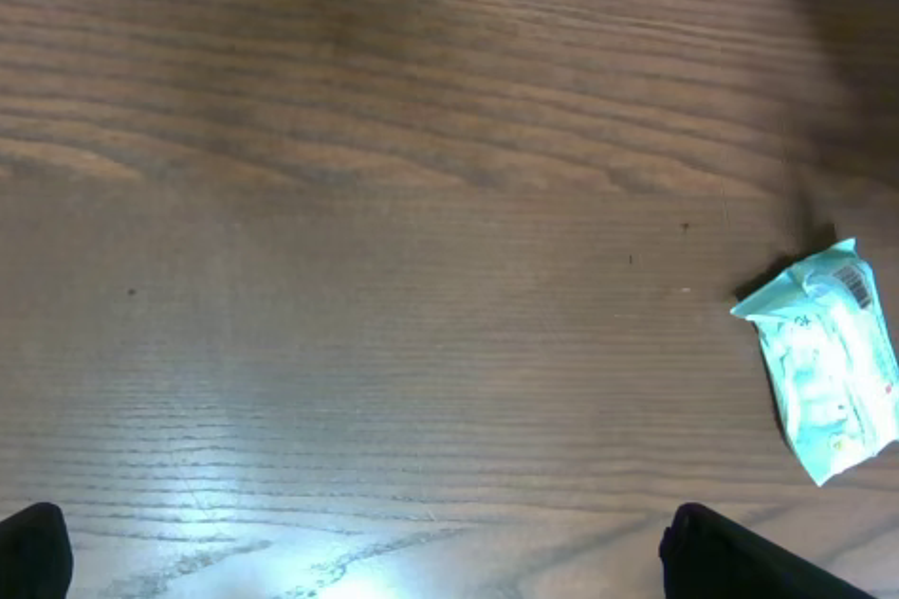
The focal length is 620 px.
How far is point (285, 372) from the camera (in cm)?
31.3
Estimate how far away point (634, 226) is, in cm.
33.7
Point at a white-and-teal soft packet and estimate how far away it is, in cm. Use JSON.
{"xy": [814, 311], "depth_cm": 32.9}
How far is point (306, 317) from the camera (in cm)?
31.3
